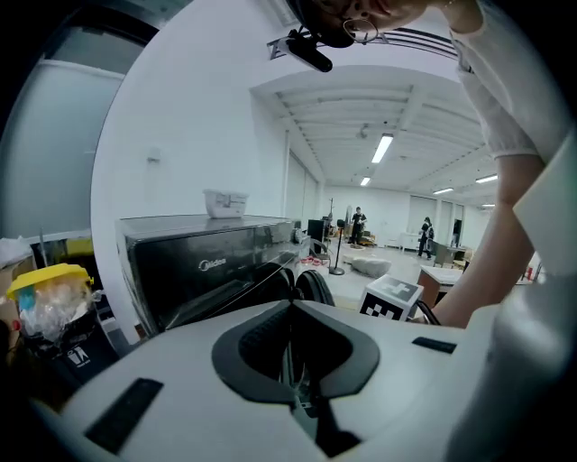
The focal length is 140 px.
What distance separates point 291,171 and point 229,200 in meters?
2.796

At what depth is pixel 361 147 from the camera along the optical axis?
8.673 feet

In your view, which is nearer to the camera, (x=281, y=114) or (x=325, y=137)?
(x=281, y=114)

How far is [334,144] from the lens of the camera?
2801 mm

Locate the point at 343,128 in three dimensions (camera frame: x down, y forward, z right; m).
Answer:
(-1.994, 2.117, 1.079)

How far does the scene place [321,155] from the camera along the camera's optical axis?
11.410 ft

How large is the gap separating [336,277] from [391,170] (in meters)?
3.689

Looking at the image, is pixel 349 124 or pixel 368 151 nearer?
pixel 349 124

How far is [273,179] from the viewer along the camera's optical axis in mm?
2020

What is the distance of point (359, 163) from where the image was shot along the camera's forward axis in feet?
11.411

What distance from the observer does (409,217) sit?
4.418 m

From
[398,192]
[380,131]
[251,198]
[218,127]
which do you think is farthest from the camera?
[398,192]

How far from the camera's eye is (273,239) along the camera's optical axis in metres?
0.365

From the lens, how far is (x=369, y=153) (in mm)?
2811

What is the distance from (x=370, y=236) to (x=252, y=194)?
15.740ft

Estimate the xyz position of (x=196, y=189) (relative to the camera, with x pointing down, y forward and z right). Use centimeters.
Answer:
(-35.7, 96.4, -74.1)

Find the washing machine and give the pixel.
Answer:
[197, 262]

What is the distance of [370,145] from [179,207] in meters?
3.575
